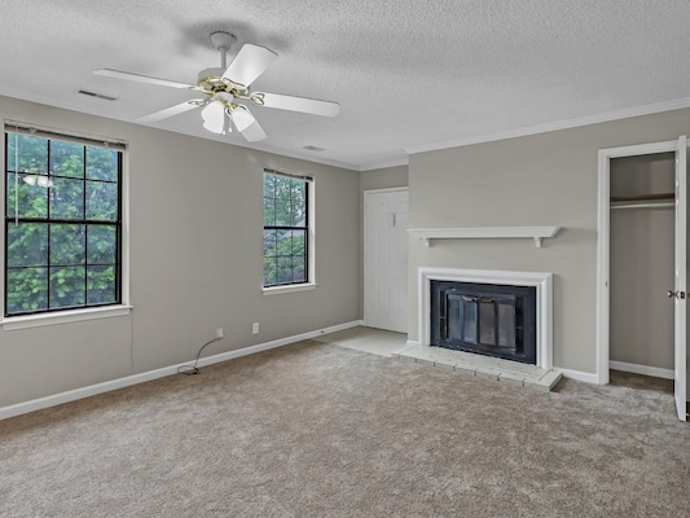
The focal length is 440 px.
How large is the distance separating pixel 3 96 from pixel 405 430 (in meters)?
3.77

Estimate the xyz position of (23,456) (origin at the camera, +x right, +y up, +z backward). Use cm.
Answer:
(-195, -120, -262)

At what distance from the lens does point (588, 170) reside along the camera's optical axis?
13.3ft

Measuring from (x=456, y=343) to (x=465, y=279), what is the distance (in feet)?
2.38

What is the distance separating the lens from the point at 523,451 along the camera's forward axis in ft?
9.06

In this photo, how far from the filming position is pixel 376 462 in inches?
102

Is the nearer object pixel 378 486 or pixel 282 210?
pixel 378 486

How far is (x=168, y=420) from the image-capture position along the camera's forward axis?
3170 mm

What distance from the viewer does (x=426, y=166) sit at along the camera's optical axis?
5.09m

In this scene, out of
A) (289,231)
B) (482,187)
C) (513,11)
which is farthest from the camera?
(289,231)

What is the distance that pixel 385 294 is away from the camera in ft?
20.7

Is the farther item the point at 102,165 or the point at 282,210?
the point at 282,210

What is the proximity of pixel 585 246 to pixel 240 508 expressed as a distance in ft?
11.7

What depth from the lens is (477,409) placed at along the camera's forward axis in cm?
340

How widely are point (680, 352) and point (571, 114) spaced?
2.09m

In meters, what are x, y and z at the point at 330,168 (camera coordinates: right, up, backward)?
(-0.20, 1.23, -6.02)

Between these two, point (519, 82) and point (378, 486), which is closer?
point (378, 486)

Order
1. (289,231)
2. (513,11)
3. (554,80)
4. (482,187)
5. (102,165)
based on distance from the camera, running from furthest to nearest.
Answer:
1. (289,231)
2. (482,187)
3. (102,165)
4. (554,80)
5. (513,11)

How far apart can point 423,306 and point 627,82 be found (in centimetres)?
287

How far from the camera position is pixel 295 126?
423 centimetres

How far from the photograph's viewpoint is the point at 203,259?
14.8 feet

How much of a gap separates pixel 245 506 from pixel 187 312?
2555 millimetres

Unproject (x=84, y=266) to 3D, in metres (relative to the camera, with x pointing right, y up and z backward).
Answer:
(-2.24, -0.06, -3.71)
